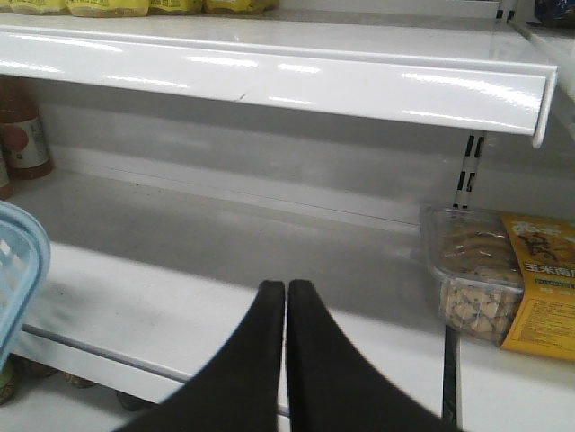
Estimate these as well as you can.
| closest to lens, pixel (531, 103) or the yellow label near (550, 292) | Pixel (531, 103). |
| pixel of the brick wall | Brick wall not visible. |
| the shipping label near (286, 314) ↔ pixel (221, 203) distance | Shipping label not visible. |
